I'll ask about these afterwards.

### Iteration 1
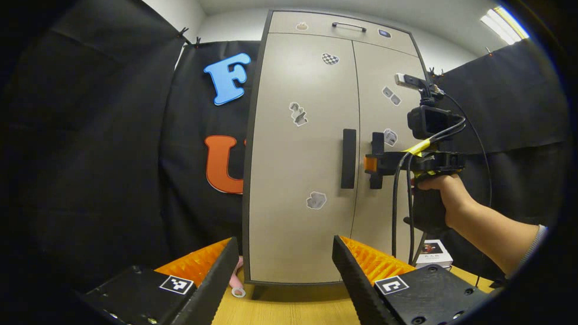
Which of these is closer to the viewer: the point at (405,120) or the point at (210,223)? point at (405,120)
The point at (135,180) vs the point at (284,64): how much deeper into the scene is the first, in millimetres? 184
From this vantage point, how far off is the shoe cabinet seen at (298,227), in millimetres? 417
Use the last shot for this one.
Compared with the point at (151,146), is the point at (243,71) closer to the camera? no
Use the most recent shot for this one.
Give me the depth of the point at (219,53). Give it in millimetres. 908

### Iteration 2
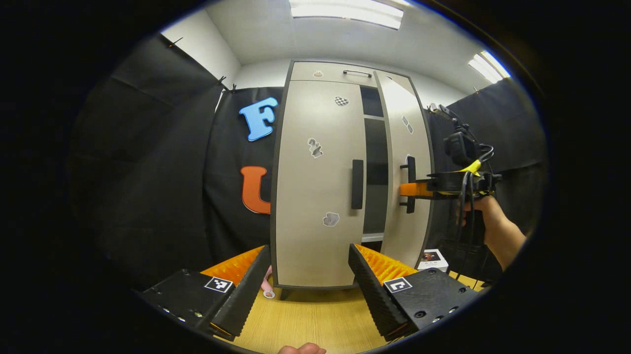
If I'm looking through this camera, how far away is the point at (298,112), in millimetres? 437

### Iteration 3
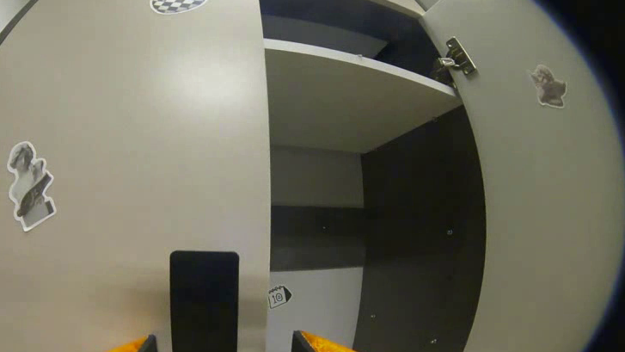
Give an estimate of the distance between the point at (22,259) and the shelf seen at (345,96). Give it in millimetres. 331

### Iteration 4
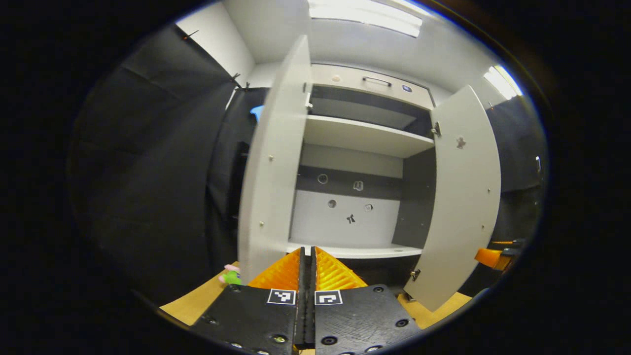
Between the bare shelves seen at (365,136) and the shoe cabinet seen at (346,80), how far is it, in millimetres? 216
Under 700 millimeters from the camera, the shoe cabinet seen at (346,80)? yes
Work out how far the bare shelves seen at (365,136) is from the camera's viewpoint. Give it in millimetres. 475
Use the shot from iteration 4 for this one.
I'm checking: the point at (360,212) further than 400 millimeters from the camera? yes

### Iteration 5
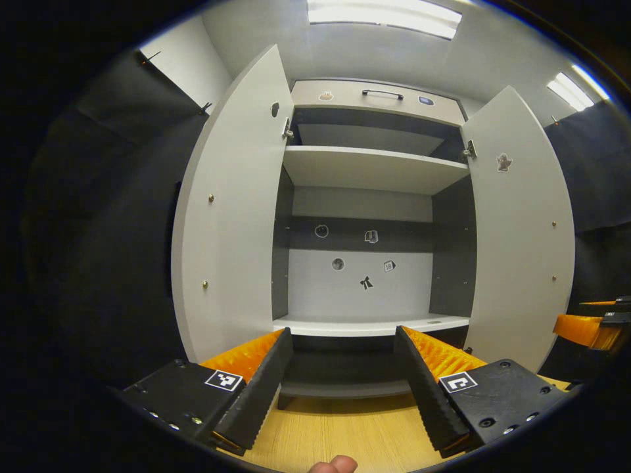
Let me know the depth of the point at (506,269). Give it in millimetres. 259
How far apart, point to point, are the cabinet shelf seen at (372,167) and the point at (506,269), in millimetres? 393
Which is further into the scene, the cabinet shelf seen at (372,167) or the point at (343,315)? point at (343,315)
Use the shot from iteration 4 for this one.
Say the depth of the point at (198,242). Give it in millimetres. 664
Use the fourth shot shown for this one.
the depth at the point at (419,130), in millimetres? 492
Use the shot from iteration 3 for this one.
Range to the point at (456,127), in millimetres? 310
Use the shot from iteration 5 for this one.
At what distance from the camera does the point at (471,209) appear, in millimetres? 390
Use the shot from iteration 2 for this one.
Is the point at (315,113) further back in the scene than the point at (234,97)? no
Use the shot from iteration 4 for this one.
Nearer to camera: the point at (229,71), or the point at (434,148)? point at (434,148)
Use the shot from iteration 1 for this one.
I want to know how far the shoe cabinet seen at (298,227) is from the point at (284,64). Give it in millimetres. 456
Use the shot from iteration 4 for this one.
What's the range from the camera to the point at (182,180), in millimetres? 577
